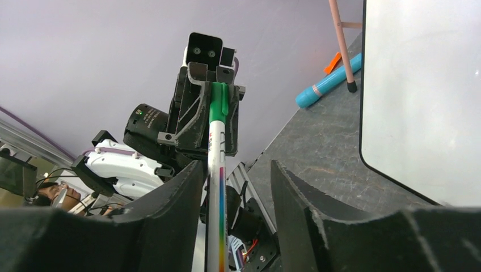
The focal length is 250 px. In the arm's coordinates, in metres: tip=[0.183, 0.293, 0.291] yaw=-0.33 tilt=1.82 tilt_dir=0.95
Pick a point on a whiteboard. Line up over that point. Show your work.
Whiteboard: pixel (421, 99)
Going straight down, the gripper lands at: (237, 165)
Gap right in the image ≈ 0.133 m
Gap up in the image ≈ 0.145 m
Image right, in the arm's axes = (cos(yaw), sin(yaw)) = (cos(-0.33), sin(-0.33)) = (0.946, -0.324)
Image up, in the arm's axes = (-sin(yaw), cos(yaw)) = (0.324, 0.946)
Move = gap right * image right + gap up * image up = 0.133 * (0.946, -0.324) + 0.145 * (0.324, 0.946) = (0.173, 0.094) m
Goal = tip + move = (0.183, 0.293) + (0.173, 0.094) = (0.356, 0.387) m
Distance to move = sqrt(0.173^2 + 0.094^2) = 0.197 m
Lined up to begin with (within 0.02 m)? 0.197 >= 0.02, so no
